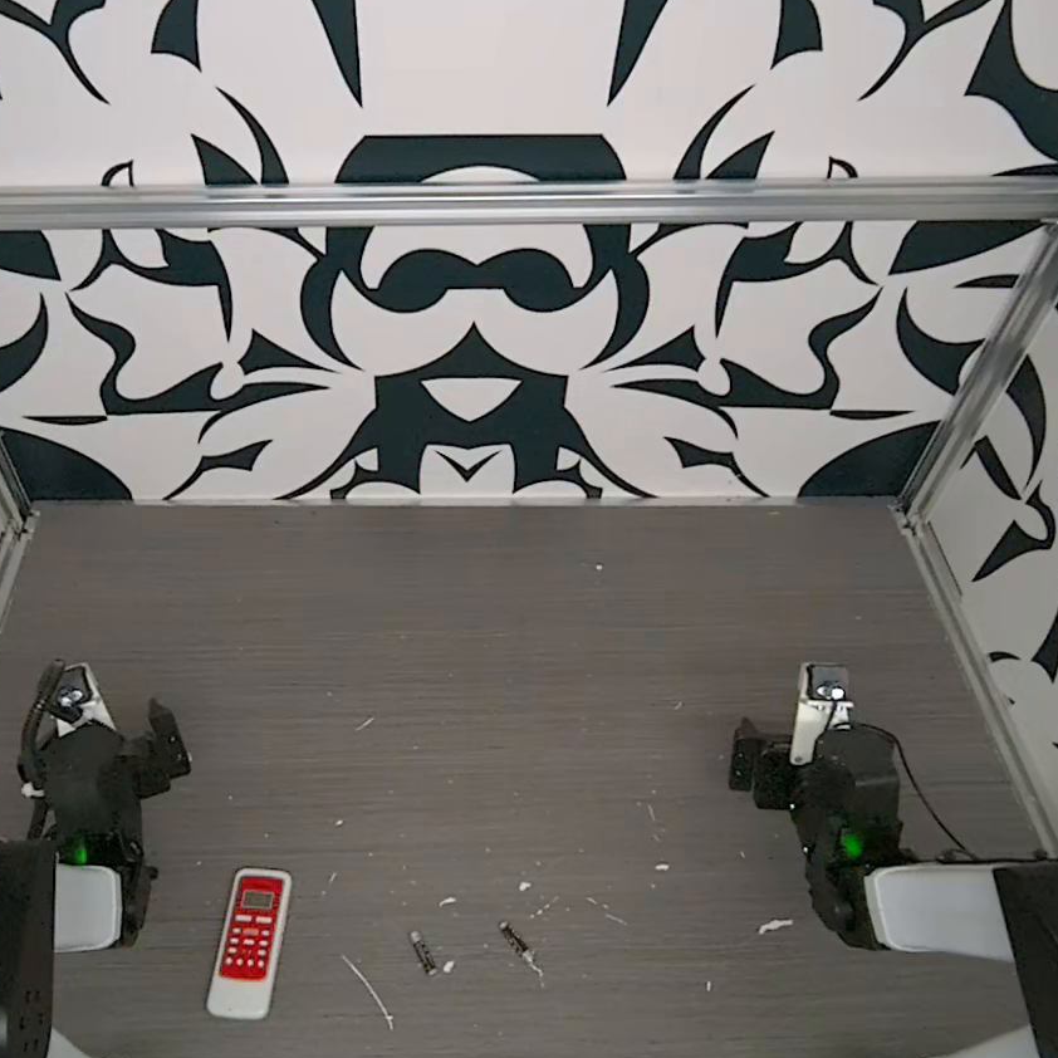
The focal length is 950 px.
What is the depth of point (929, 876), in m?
0.630
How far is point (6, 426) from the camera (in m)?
1.178
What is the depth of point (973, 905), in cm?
58.2
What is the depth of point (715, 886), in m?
0.901
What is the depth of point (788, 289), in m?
1.040
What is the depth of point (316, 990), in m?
0.855
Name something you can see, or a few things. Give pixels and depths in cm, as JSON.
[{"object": "white red remote control", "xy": [251, 934], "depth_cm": 86.5}, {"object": "aluminium frame rail", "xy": [260, 196], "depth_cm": 95.3}]
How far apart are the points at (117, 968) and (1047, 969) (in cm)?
71.9
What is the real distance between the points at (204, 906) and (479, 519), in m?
0.593
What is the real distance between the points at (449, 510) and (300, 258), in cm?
37.4
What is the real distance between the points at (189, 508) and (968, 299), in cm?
95.8
